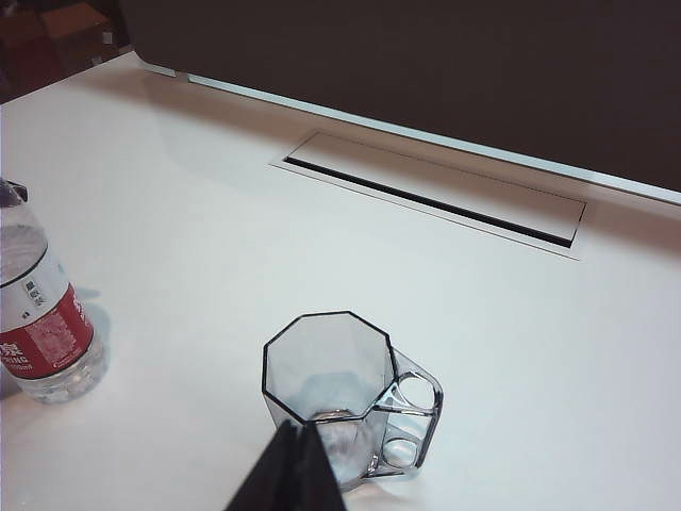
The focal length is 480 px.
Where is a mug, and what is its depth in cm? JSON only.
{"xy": [334, 373], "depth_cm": 34.6}
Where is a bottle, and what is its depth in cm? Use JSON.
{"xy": [50, 343], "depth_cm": 33.9}
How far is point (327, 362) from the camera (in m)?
0.337
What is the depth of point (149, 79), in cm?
87.6
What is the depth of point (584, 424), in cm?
36.2
